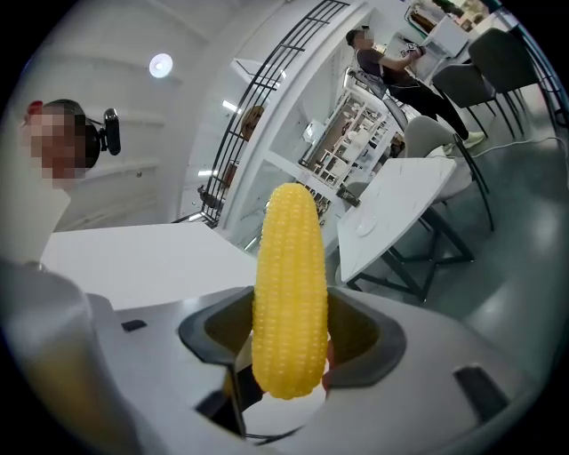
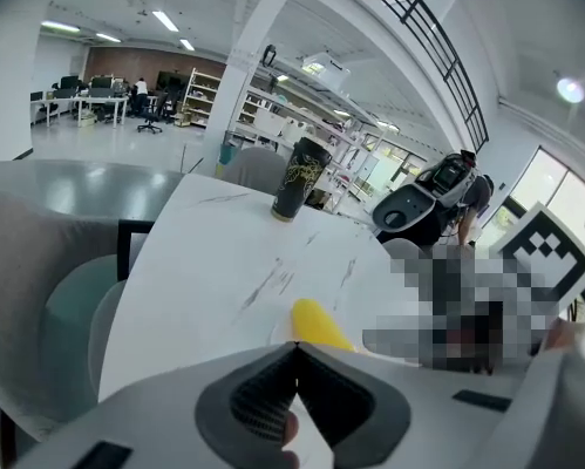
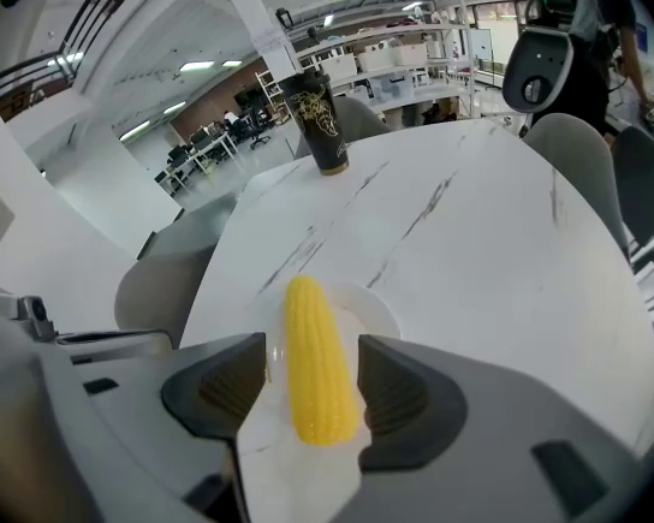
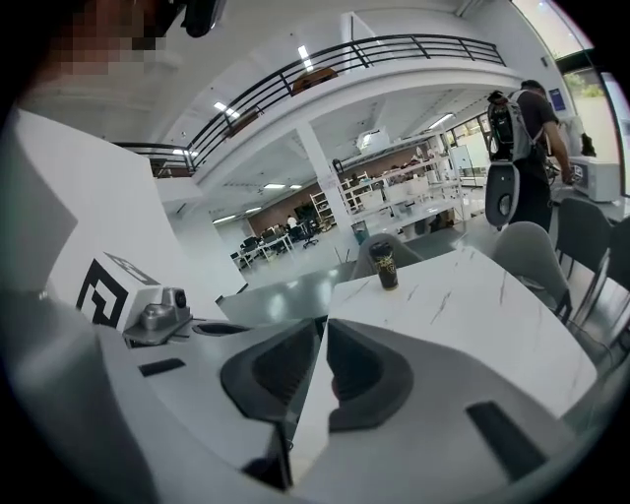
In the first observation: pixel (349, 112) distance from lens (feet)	8
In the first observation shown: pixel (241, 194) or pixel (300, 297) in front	pixel (300, 297)
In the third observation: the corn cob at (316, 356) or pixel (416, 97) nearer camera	corn cob at (316, 356)
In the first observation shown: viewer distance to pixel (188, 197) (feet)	13
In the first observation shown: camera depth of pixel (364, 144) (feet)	7
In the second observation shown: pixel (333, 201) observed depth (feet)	10
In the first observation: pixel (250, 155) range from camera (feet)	9
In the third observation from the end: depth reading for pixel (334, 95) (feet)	6
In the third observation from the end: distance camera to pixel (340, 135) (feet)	7
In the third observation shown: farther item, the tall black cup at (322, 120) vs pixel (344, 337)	tall black cup at (322, 120)
